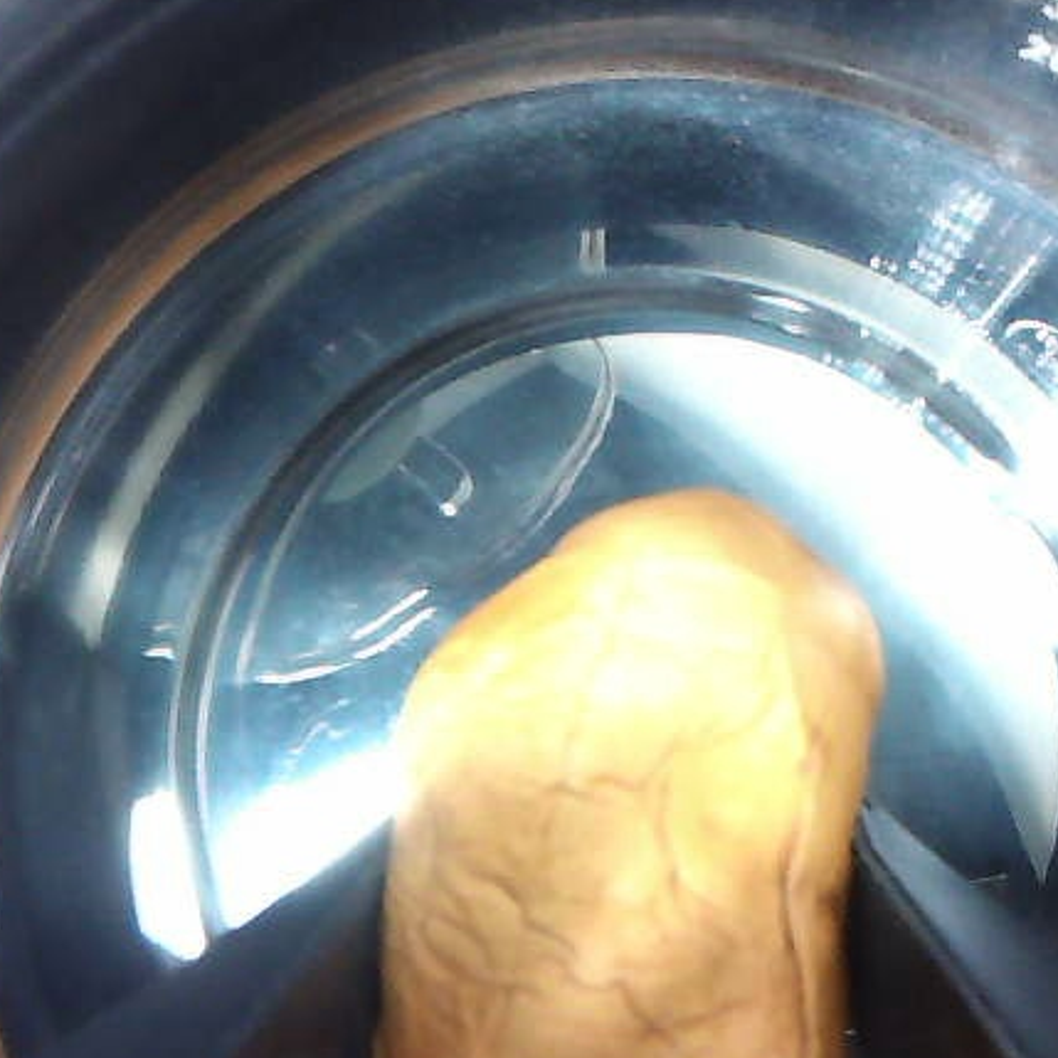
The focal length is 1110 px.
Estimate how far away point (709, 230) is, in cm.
15.4
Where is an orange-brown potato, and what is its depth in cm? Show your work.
Position in the image: (635, 820)
Edges: (394, 816), (849, 851)
Size in pixels = √((849 − 394)² + (851 − 816)²) = 456 px
True size ≈ 4.2 cm
Depth = focal length × true size ÷ size in pixels = 1110 × 4.2 ÷ 456 = 10.2 cm
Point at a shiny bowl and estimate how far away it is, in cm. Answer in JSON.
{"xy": [102, 477], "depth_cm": 15.5}
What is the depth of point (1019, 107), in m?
0.125
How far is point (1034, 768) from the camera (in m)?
0.159
